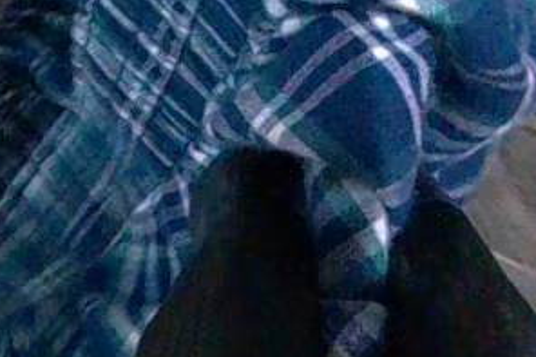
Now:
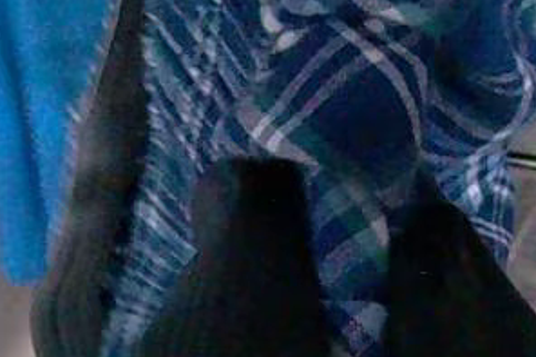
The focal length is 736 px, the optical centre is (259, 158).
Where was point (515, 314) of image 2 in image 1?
on the gripper
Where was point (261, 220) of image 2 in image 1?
on the gripper
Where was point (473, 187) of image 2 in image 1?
on the gripper
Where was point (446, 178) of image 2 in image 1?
on the gripper
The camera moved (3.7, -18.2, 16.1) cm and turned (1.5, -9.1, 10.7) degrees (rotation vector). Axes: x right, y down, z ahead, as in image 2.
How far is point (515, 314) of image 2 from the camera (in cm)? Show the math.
In image 1: it moves with the camera, so can't triangulate
Depth by eye ≈ 6.3 cm
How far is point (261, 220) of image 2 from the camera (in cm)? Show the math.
In image 1: it moves with the camera, so can't triangulate
Depth by eye ≈ 6.6 cm
